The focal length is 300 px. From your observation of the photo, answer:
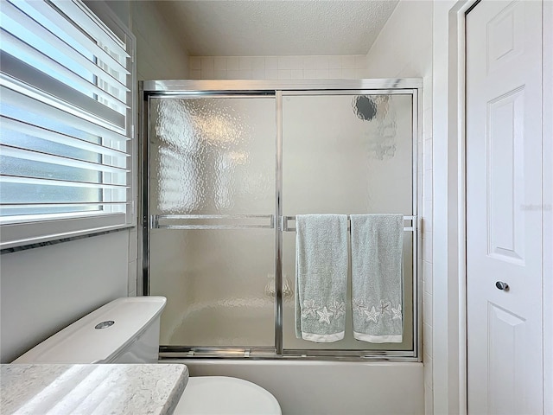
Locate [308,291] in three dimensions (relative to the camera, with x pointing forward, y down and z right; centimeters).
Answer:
(140, 39, 15)

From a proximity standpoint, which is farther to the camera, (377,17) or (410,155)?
(377,17)

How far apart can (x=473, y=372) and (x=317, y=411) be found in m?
0.71

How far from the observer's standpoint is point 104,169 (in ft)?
3.73

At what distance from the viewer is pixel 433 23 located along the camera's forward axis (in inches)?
51.9

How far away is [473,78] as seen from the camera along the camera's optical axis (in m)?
1.15

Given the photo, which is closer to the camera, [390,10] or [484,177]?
[484,177]

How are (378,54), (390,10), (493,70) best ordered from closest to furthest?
(493,70)
(390,10)
(378,54)

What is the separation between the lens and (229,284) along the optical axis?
1.54m

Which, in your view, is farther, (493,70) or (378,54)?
(378,54)

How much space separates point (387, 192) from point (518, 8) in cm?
79

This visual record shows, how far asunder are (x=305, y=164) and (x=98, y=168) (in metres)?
0.88

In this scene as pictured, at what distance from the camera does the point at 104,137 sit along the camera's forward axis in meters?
1.17

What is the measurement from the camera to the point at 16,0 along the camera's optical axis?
31.2 inches

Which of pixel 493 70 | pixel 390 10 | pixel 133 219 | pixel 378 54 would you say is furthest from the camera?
pixel 378 54

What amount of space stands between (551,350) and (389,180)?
2.83 feet

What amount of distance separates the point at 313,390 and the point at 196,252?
34.2 inches

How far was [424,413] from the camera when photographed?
1398mm

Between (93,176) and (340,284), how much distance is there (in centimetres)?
115

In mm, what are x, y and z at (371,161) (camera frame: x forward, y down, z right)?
(1473, -227, 469)

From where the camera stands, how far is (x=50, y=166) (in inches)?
37.0

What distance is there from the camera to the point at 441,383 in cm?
127

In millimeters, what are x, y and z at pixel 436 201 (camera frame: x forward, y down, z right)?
(1286, -28, 688)
